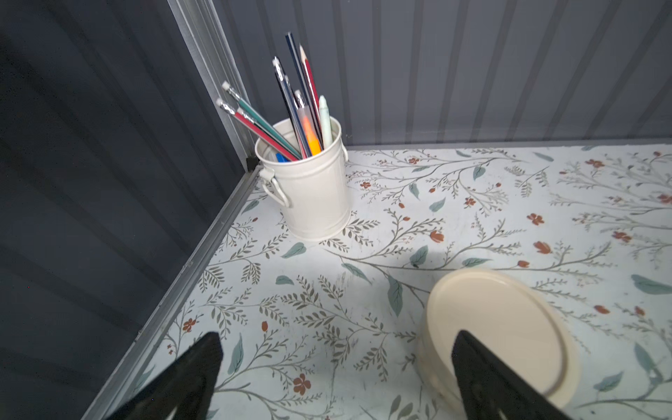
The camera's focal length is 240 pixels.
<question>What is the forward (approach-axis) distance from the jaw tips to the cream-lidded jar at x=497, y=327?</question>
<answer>Looks like 3.5 centimeters.</answer>
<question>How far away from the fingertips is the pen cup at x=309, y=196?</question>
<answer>That's about 17.0 centimeters.</answer>
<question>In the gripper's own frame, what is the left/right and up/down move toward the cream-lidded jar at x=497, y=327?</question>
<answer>You'd move 9.9 centimeters right and 3.7 centimeters down.</answer>
